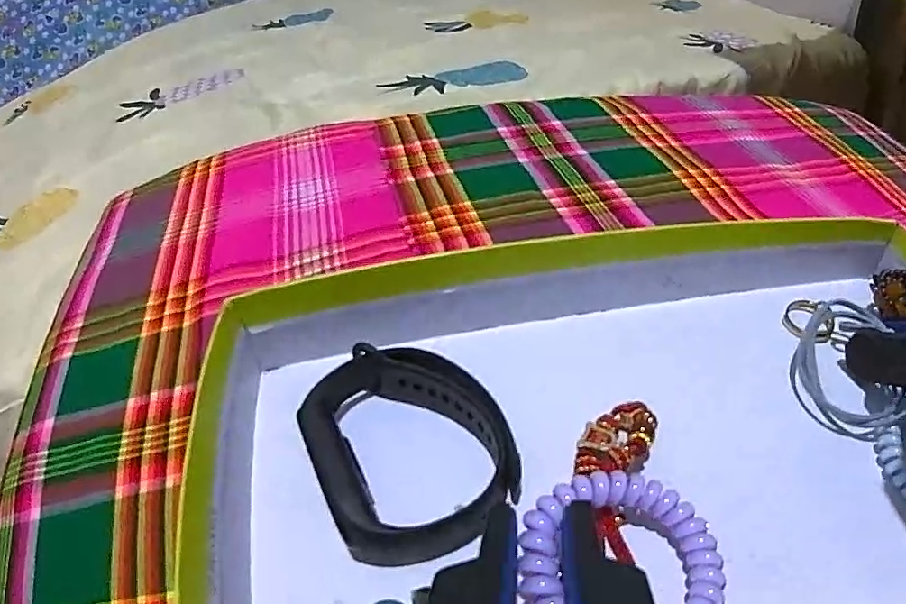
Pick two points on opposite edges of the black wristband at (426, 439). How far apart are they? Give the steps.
Real span ≈ 5.2 cm
Edges: (318, 481), (500, 411)
Span in pixels = √((500 − 318)² + (481 − 411)²) = 195 px
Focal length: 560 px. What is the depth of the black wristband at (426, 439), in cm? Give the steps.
Distance from the camera = focal length × real span ÷ span in pixels = 560 × 5.2 ÷ 195 = 14.9 cm
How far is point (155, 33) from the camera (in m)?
0.786
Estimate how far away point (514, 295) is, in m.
0.186
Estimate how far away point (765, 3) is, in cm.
102.7
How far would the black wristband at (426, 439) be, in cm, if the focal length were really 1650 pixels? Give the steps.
Distance from the camera = focal length × real span ÷ span in pixels = 1650 × 5.2 ÷ 195 = 44.0 cm
